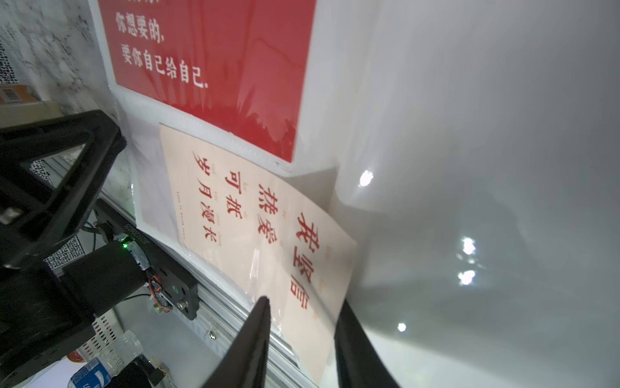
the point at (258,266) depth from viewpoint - 132 mm.
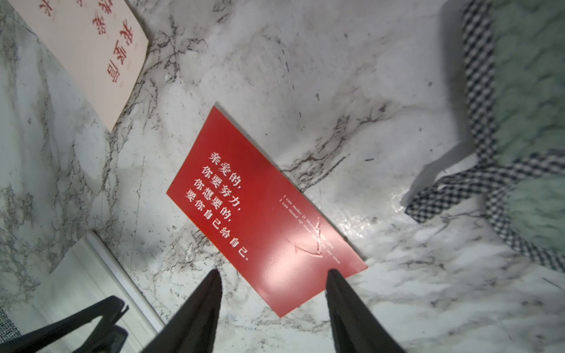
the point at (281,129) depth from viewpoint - 129 mm.
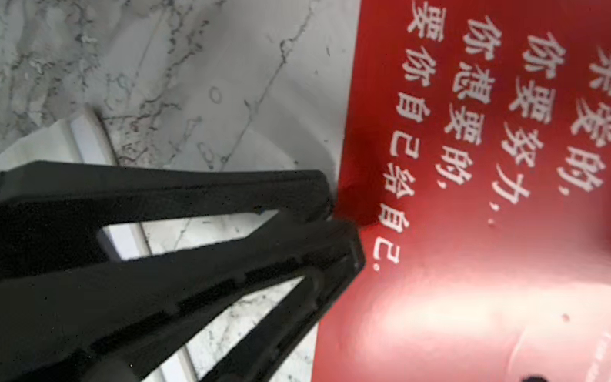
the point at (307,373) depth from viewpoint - 193 mm.
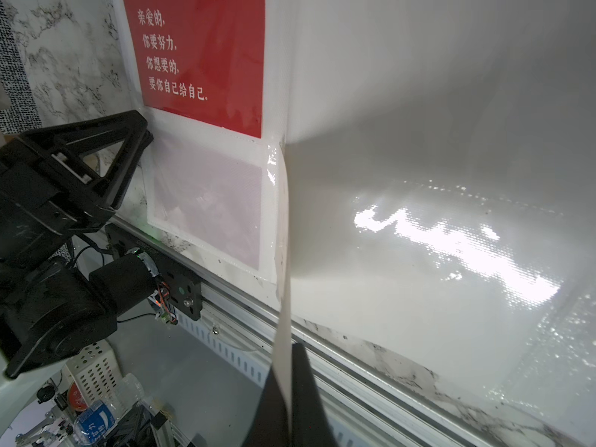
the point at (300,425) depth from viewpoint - 61 mm.
